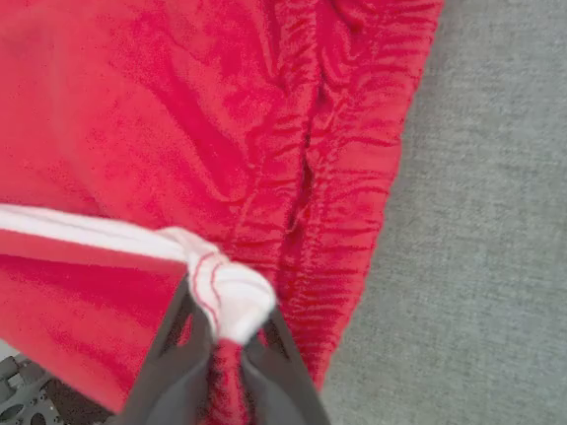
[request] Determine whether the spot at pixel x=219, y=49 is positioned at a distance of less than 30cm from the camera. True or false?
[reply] true
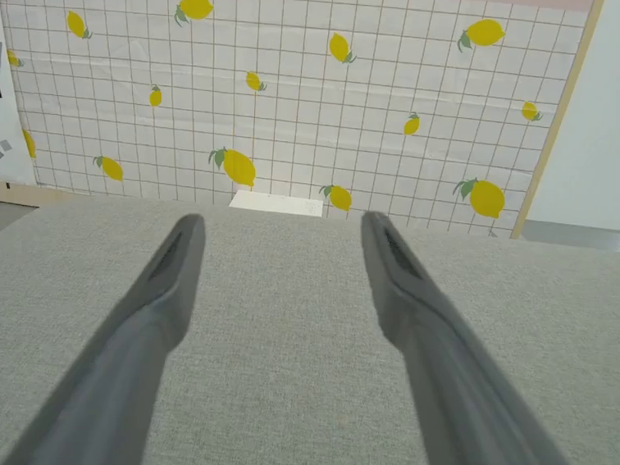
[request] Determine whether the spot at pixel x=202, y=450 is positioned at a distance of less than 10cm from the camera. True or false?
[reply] false
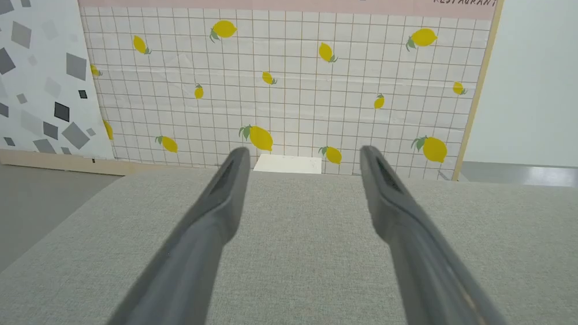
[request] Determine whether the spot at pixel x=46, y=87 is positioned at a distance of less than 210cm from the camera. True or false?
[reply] true
